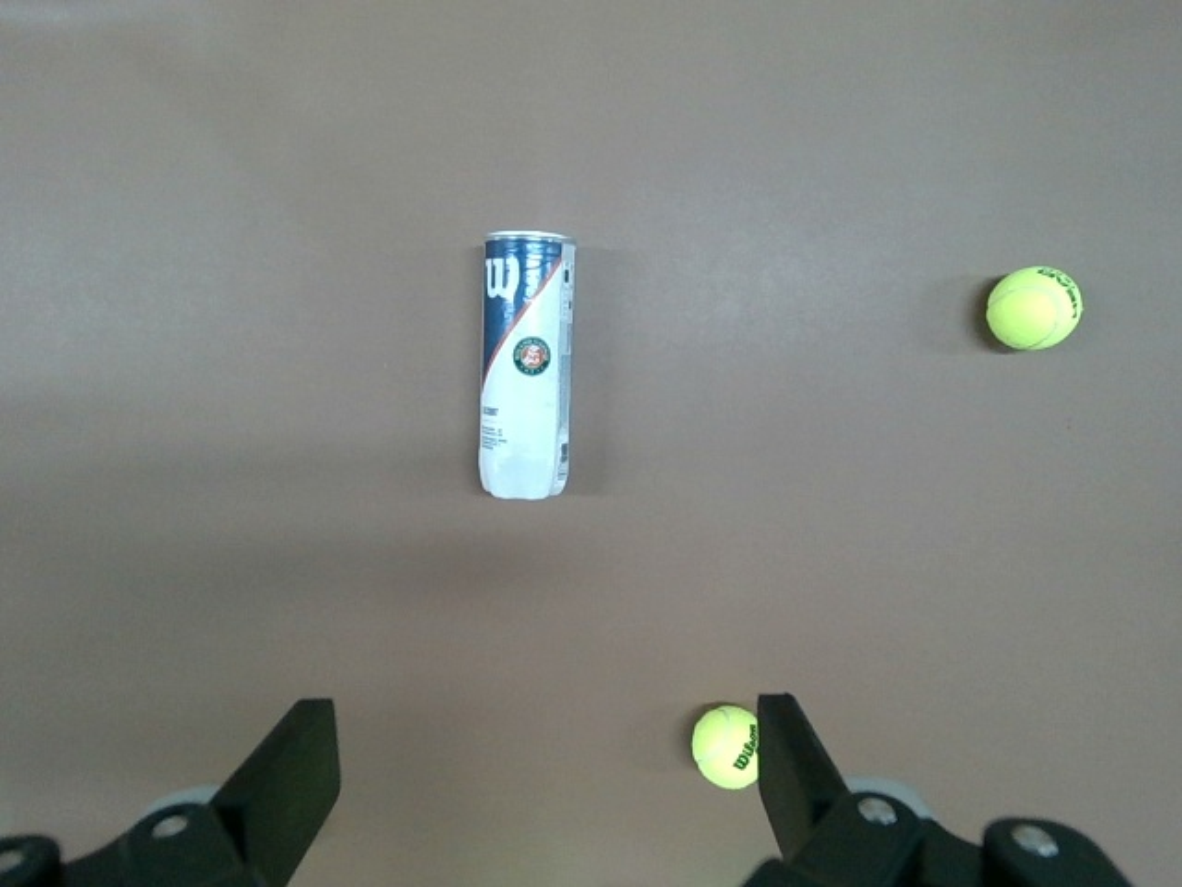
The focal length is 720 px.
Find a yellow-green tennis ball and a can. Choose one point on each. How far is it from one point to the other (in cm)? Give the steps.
Yellow-green tennis ball: pixel (1037, 303), depth ~ 55.1 cm
Can: pixel (527, 263), depth ~ 53.9 cm
Difference in the image plane ~ 39.6 cm
Depth difference = 55.1 - 53.9 = 1.2 cm
Distance = sqrt(difference in the image plane**2 + depth difference**2) = sqrt(39.6**2 + 1.2**2) = 39.6 cm
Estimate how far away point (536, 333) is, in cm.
55.1
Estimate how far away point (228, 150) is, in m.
0.610
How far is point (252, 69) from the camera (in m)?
0.599
